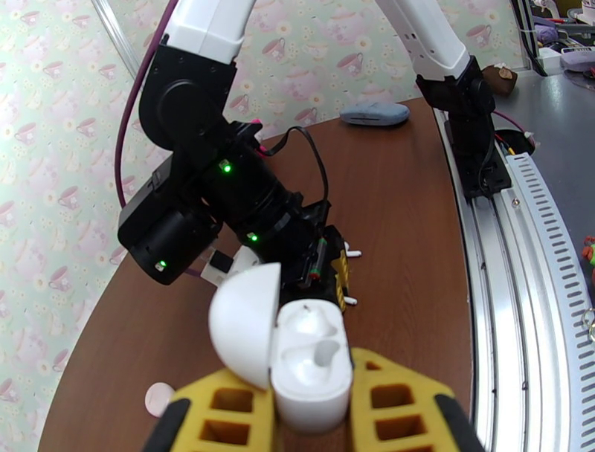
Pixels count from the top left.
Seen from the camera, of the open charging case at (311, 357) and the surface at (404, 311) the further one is the surface at (404, 311).
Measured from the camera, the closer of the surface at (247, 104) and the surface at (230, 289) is the surface at (230, 289).
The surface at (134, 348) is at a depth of 15.9 inches.
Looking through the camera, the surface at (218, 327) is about 2.8 inches away.
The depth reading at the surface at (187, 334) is 15.2 inches.
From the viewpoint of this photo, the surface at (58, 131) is 22.2 inches away.
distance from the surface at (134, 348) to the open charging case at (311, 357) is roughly 18.6 inches
